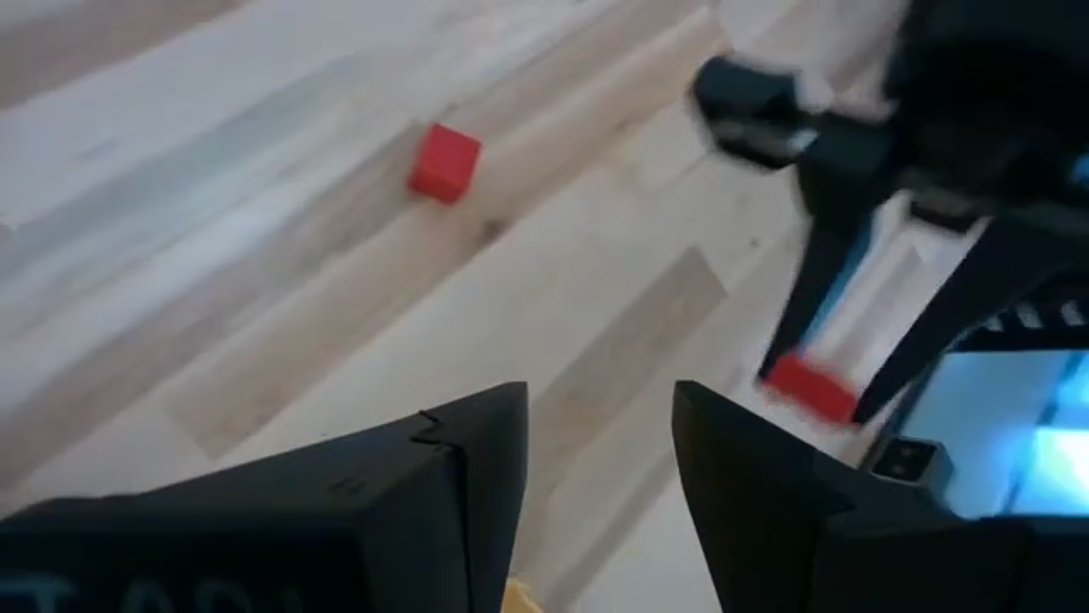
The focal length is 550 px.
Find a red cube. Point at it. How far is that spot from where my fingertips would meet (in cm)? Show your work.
Where the fingertips would meet: at (601, 408), depth ≈ 11.0 cm
Red cube: at (444, 162), depth ≈ 29.7 cm
Ahead = object depth − fingertip depth = 29.7 − 11.0 = 18.7 cm
Right of the fingertips ≈ -6.7 cm
Down from the fingertips ≈ -10.0 cm
Straight-line distance = √(ahead² + right² + down²) = √(18.7² + (-6.7)² + (-10.0)²) = 22.2 cm
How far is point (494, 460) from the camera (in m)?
0.08
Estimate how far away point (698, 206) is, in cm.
40.8
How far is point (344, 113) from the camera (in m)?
0.30
